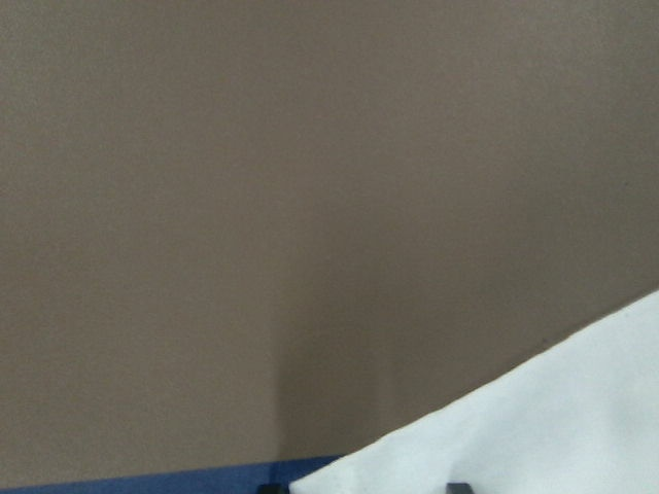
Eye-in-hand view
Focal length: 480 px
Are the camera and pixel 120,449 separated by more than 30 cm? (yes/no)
No.
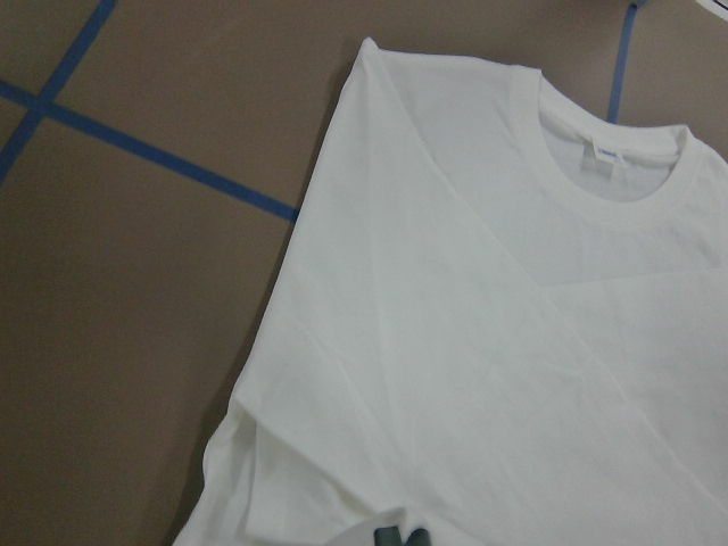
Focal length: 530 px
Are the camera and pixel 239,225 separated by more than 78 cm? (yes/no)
No.
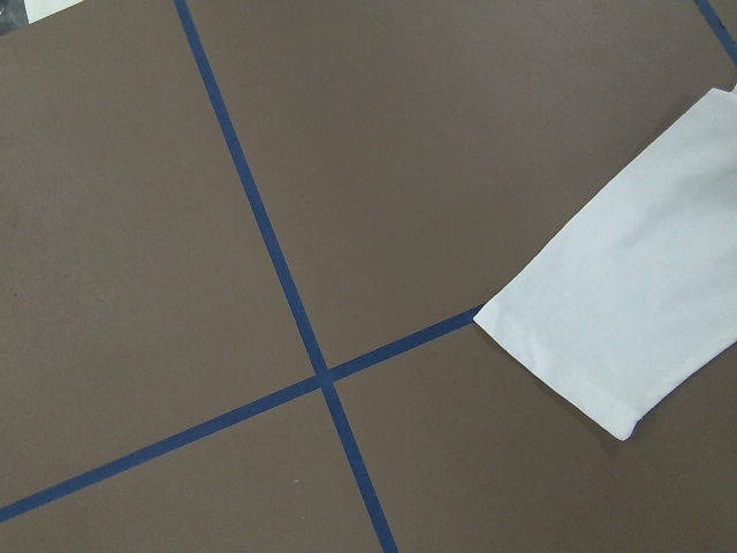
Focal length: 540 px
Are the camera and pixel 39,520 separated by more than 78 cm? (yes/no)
No.
